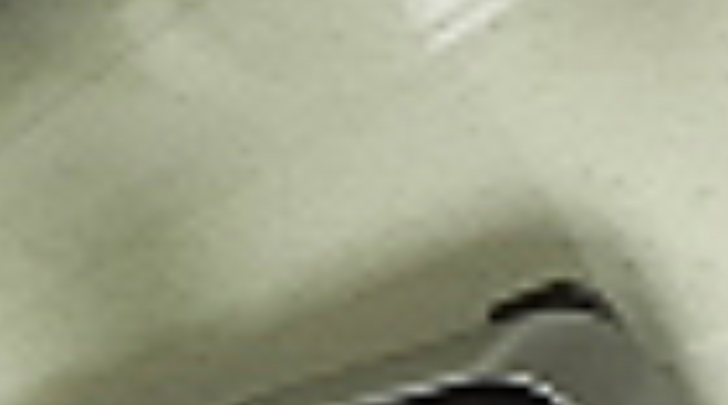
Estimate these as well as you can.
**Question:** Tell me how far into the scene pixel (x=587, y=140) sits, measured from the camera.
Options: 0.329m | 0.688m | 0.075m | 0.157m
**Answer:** 0.688m

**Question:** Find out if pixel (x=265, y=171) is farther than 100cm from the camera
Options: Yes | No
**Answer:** No

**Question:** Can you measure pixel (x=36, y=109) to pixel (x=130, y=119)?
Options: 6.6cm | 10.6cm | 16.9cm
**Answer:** 10.6cm

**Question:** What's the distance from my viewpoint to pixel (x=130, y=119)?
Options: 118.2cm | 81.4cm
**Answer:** 81.4cm

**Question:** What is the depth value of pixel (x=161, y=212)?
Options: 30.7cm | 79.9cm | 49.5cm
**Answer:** 79.9cm

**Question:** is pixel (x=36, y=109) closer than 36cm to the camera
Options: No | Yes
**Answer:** No

